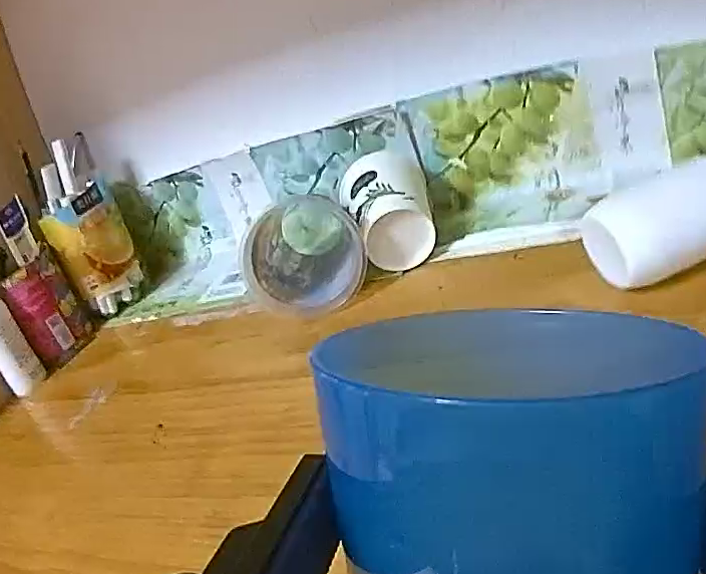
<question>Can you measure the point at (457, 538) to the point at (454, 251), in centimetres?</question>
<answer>around 39 cm</answer>
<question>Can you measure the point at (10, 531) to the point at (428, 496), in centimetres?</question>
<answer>around 42 cm</answer>
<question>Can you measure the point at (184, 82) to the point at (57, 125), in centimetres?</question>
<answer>around 19 cm</answer>
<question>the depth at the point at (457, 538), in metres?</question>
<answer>around 0.08 m</answer>
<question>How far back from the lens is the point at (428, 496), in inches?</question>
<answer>around 3 in</answer>
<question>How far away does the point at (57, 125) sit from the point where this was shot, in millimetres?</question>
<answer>around 633 mm</answer>
